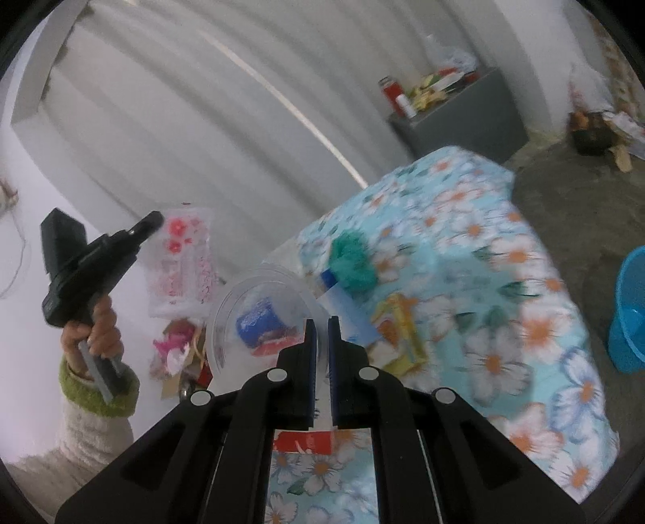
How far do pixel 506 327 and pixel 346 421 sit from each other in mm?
191

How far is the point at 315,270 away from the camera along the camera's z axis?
1.453 feet

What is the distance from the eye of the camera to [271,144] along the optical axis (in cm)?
105.3

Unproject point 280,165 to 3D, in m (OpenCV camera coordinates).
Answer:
(-0.194, -0.489, 1.121)

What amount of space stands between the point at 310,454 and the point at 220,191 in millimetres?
1242

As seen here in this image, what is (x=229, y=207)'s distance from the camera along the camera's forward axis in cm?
123.8

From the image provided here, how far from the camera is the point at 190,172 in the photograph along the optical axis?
109.0 cm

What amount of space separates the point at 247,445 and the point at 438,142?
1017mm

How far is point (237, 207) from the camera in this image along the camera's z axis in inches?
48.84

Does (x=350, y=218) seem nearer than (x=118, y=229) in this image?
Yes

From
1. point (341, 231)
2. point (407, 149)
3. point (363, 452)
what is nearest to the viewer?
point (363, 452)

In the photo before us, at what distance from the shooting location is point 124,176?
1024mm

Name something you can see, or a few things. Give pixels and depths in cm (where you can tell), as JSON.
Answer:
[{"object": "blue bucket", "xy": [629, 315]}, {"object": "yellow wrapper", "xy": [399, 331], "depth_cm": 23.0}, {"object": "clear plastic tub", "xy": [262, 319]}]

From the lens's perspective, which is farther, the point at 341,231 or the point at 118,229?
the point at 118,229

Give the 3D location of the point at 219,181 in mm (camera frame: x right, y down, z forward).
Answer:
(-517, -437, 1142)

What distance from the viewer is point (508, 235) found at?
21.8 centimetres

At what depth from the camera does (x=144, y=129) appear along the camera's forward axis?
898mm

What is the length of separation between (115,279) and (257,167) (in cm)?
100.7
